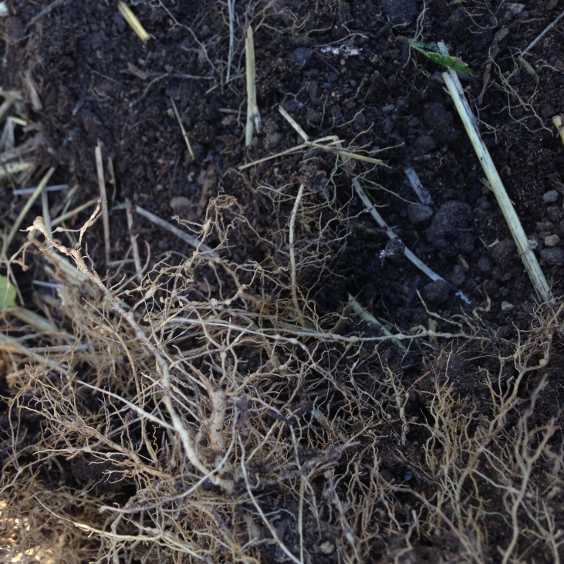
Which spans more at its longest, the small green leaf fragment at pixel (439, 56) or the broken straw stem at pixel (498, 185)? Reply in plain English. The broken straw stem is the bigger object.
So how far away from us is the broken straw stem at pixel (498, 185) in this picture, in metres? Reply in plain English. Depth: 0.26m.
